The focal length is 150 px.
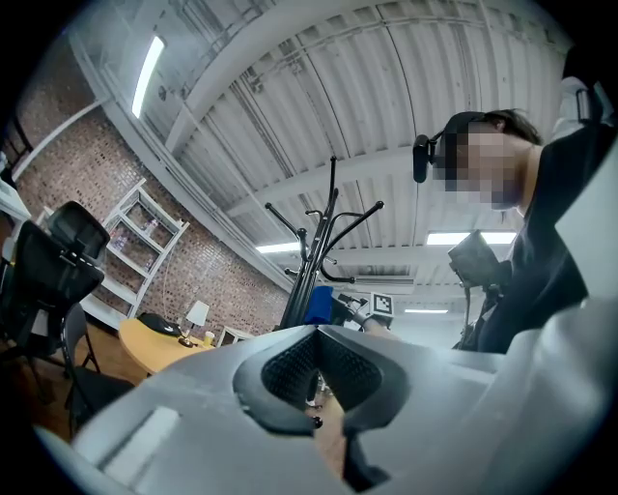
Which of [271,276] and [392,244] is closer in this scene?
[392,244]

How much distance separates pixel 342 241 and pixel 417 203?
58.93 inches

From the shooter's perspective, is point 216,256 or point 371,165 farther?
point 216,256

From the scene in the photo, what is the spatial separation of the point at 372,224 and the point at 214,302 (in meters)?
3.494

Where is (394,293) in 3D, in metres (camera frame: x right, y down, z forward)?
(2.044, 1.069, 3.426)

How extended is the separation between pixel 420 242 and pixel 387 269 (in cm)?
111.2

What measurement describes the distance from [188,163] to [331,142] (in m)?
2.740

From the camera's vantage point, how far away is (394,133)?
1.154m

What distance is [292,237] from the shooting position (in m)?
3.142

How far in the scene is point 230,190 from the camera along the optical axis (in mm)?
2471

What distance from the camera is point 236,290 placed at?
3.213 m

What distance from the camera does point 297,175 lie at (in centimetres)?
187.6

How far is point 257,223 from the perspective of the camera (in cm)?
310.3

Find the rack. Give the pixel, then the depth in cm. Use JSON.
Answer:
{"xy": [314, 251], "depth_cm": 40.7}

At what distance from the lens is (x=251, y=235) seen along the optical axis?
3594 mm

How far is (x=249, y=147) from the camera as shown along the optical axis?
1665mm

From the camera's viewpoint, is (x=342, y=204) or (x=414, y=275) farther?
(x=414, y=275)

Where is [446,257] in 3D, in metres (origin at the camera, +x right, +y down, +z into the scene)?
(2.223, 0.096, 1.979)
